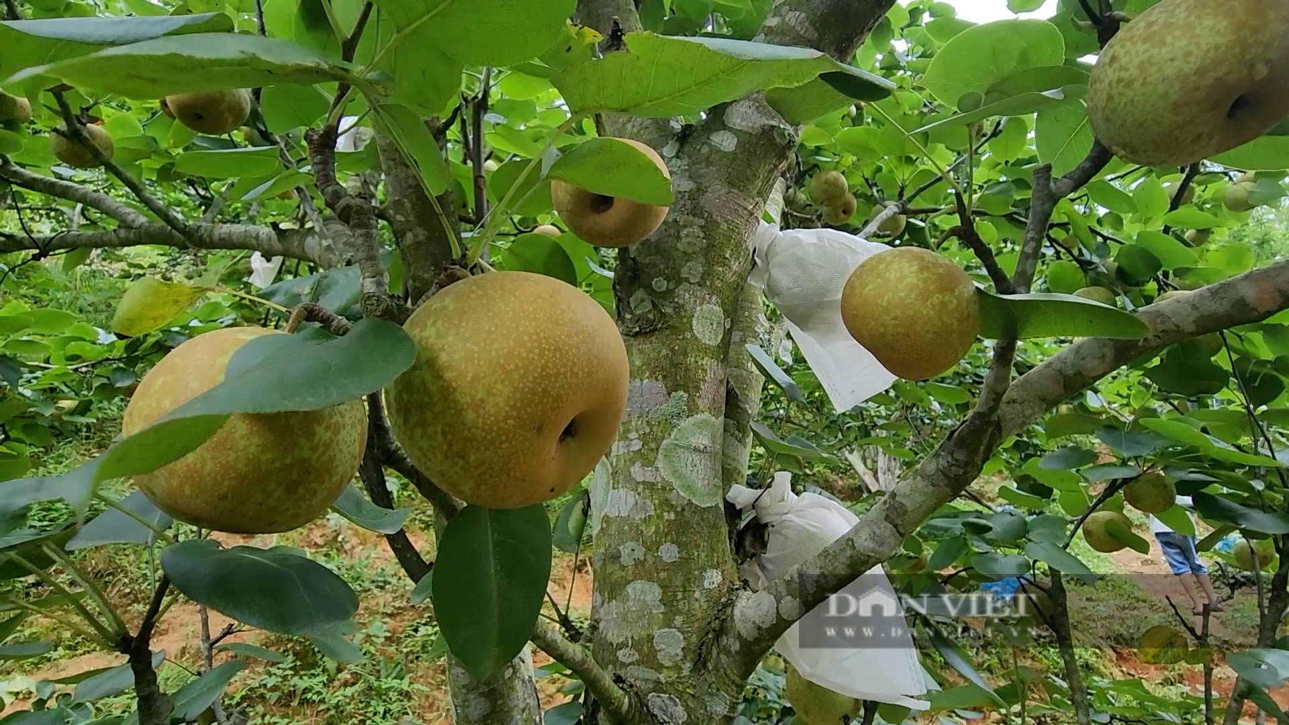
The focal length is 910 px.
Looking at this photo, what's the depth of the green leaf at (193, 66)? 260 mm
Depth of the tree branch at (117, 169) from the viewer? 746 mm
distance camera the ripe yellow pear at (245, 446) 308 mm
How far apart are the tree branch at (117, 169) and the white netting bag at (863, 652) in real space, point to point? 694 mm
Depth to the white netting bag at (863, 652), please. 618 mm
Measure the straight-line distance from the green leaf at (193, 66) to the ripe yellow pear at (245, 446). 124 mm
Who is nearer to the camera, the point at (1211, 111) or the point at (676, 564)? the point at (1211, 111)
